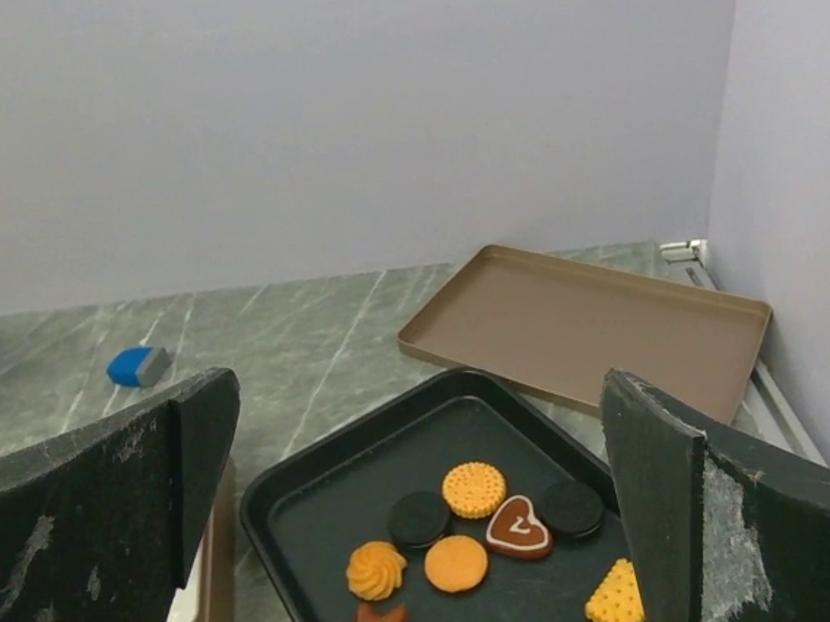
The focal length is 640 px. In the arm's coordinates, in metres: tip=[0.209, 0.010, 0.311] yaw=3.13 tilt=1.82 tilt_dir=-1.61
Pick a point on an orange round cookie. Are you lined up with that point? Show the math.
Orange round cookie: pixel (471, 489)
Going straight down, the gripper lands: below the picture
Offset right in the picture: about -0.013 m
Offset up in the picture: about 0.203 m
Picture right, in the arm's axes = (cos(yaw), sin(yaw)) = (cos(3.13), sin(3.13)) = (-1.000, 0.012)
Picture up, in the arm's axes = (-sin(yaw), cos(yaw)) = (-0.012, -1.000)
Move = offset right * picture right + offset up * picture up = -0.013 * (-1.000, 0.012) + 0.203 * (-0.012, -1.000) = (0.011, -0.203) m
New position = tip + move = (0.209, 0.010) + (0.011, -0.203) = (0.220, -0.193) m
Length of the move = sqrt(0.011^2 + (-0.203)^2) = 0.203 m
Lined up (within 0.02 m)? 0.203 >= 0.02, so no
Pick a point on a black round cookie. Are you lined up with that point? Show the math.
Black round cookie: pixel (420, 513)
Going straight down, the gripper lands: below the picture
Offset right in the picture: about -0.053 m
Offset up in the picture: about 0.185 m
Picture right, in the arm's axes = (cos(yaw), sin(yaw)) = (cos(3.13), sin(3.13)) = (-1.000, 0.012)
Picture up, in the arm's axes = (-sin(yaw), cos(yaw)) = (-0.012, -1.000)
Move = offset right * picture right + offset up * picture up = -0.053 * (-1.000, 0.012) + 0.185 * (-0.012, -1.000) = (0.051, -0.186) m
New position = tip + move = (0.209, 0.010) + (0.051, -0.186) = (0.260, -0.176) m
Length of the move = sqrt(0.051^2 + (-0.186)^2) = 0.193 m
Lined up (within 0.02 m)? 0.193 >= 0.02, so no
